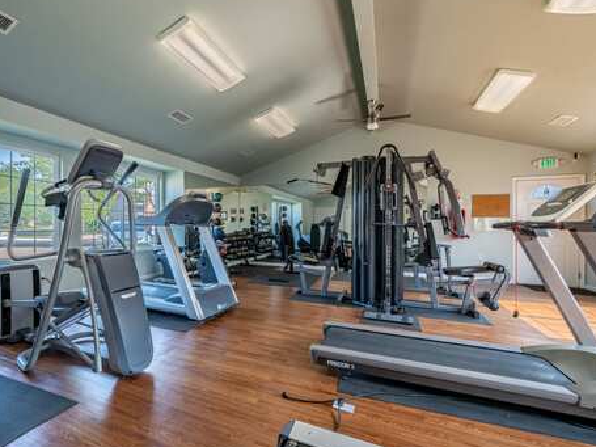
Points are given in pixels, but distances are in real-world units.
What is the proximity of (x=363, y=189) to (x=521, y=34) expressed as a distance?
2.18m

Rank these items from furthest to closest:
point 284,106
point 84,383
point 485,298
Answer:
point 284,106
point 485,298
point 84,383

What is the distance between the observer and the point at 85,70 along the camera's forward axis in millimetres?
2970

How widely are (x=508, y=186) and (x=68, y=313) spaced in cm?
773

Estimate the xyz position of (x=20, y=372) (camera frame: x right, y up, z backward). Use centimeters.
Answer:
(-212, -113, -207)

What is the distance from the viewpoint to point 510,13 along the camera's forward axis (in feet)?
10.1

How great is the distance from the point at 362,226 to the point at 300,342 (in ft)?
6.30

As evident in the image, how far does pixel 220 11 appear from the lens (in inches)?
111

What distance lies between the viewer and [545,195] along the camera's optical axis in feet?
22.0

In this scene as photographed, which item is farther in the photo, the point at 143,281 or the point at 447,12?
the point at 143,281

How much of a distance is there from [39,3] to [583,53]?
5084 mm

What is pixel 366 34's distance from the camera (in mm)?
3515

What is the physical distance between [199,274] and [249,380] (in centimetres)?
347

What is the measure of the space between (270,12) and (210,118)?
2151 mm

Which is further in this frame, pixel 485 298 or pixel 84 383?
pixel 485 298

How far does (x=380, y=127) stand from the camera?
7465 mm

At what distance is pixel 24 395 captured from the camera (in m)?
1.82

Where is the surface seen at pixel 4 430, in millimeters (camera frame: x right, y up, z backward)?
(-1631, -1147, -1505)

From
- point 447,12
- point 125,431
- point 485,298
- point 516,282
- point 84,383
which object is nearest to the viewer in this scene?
point 125,431

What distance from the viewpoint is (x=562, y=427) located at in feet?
6.71

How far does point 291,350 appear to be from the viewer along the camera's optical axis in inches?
112

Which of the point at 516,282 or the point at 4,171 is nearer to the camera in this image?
the point at 4,171

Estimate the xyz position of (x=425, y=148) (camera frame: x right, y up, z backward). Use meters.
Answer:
(2.72, 1.68, -7.26)
